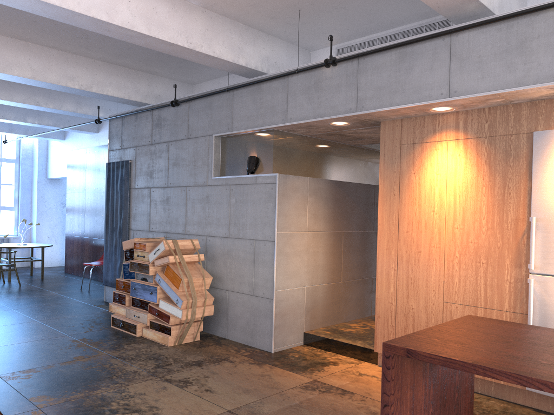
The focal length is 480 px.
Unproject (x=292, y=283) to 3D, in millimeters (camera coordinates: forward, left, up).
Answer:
(5939, 61, -819)

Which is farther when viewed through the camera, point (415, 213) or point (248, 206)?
point (248, 206)

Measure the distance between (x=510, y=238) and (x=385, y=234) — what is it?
1324 mm

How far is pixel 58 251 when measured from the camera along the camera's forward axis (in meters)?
13.7

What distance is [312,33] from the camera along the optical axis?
6.09 m

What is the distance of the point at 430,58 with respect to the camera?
4.38 meters

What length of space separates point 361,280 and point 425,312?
2145 mm

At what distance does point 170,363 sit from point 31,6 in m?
3.74

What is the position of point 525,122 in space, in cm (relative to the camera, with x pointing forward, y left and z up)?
(427, -203, 85)

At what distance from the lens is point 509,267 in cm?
434

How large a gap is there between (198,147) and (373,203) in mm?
2684

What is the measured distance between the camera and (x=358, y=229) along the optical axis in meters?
6.93

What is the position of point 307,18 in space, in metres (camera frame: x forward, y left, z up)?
(5.61, -0.11, 2.35)

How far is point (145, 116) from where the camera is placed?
307 inches

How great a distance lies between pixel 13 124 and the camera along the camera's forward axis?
11735mm

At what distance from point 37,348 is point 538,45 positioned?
6.02 metres

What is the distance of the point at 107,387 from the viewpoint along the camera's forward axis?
4468mm

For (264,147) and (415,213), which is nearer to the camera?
(415,213)

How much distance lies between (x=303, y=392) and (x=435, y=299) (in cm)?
161

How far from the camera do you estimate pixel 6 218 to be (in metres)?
13.2

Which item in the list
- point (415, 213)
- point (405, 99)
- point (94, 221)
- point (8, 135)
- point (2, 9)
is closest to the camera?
point (405, 99)

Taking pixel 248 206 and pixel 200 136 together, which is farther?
pixel 200 136

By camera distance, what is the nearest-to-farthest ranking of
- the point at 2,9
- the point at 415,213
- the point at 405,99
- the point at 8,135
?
1. the point at 405,99
2. the point at 415,213
3. the point at 2,9
4. the point at 8,135
